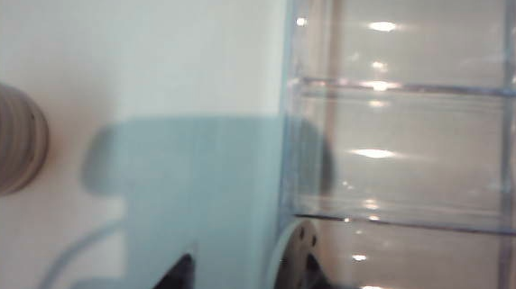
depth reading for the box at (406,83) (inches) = 5.4
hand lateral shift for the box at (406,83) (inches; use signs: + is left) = -1.9
